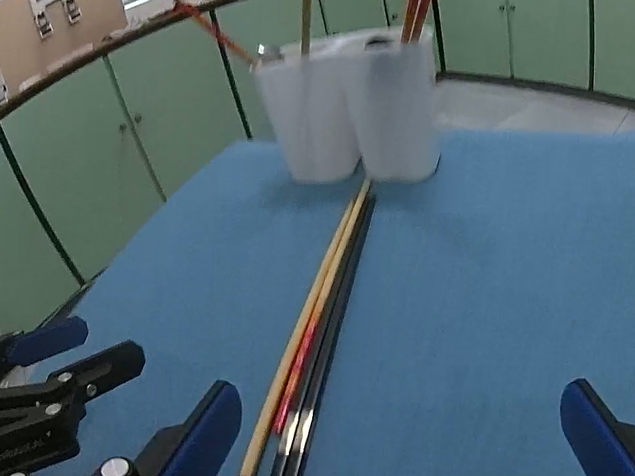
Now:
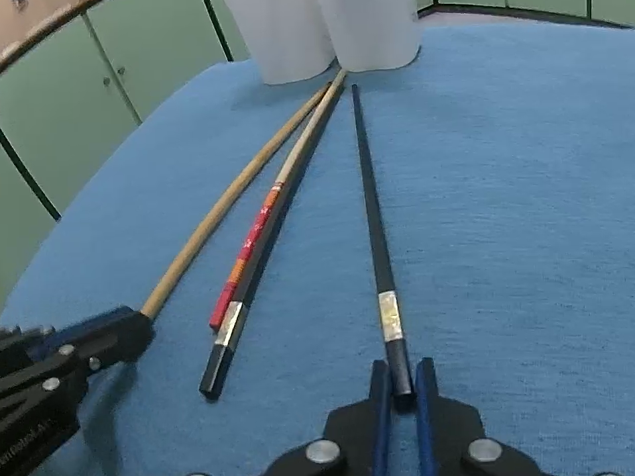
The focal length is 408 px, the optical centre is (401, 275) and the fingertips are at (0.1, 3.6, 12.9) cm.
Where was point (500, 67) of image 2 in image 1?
[517, 185]
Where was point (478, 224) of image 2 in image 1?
[492, 355]
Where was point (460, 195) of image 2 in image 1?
[474, 325]
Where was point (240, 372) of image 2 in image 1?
[304, 475]
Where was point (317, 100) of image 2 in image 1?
[347, 218]
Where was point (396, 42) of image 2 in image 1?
[418, 154]
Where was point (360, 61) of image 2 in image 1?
[385, 170]
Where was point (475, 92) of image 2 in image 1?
[493, 214]
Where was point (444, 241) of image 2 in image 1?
[465, 370]
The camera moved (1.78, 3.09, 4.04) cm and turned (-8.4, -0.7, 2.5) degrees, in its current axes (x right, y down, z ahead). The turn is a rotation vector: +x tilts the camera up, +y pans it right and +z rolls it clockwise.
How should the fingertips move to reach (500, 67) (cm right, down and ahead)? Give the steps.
In image 1: (517, 185)
Lens distortion: too large to triangulate
Depth ~ 27.1 cm
Right of the camera ~ 7.4 cm
Down from the camera ~ -15.7 cm
From the fingertips = (right, down, depth) - fingertips = (7.4, -15.7, 27.1) - (0.1, 3.6, 12.9) = (7.3, -19.3, 14.2) cm
Would the fingertips close on that exact spot? no
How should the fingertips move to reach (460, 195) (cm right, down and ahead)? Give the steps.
In image 1: (474, 325)
Lens distortion: small
Without the rotation = (474, 325) rotated by (8.4, 0.7, -2.5) degrees = (479, 262)
Shift in y = 262 - 195 = 67 px
Pixels from centre = 262 - 275 = -13 px
Depth = (focal length * move down - pixels from centre * move ahead) / shift = (408 * 3.09 - (-13) * 4.04) / 67 = (1260.72 - (-52.52)) / 67 = 1313.24 / 67 = 19.6 cm
Right of the camera = (x - centre x) * depth / focal length = (460 - 401) * 19.6 / 408 = 2.8 cm
Down from the camera = (y - centre y) * depth / focal length = (195 - 275) * 19.6 / 408 = -3.8 cm
From the fingertips = (right, down, depth) - fingertips = (2.8, -3.8, 19.6) - (0.1, 3.6, 12.9) = (2.7, -7.4, 6.7) cm
Would the fingertips close on that exact spot? no
